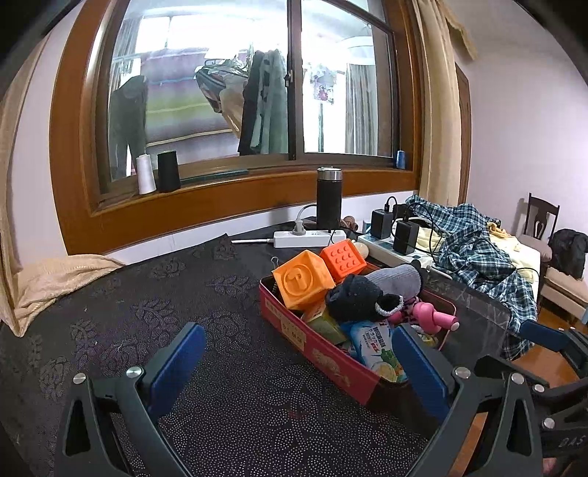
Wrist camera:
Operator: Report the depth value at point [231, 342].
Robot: 0.288 m, roughly.
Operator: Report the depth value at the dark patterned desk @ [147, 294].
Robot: 0.378 m, roughly.
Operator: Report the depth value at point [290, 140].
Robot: 0.785 m, roughly.
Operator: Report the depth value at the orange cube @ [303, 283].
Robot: 0.260 m, roughly.
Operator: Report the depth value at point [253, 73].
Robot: 0.733 m, roughly.
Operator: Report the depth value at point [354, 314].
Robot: 0.225 m, roughly.
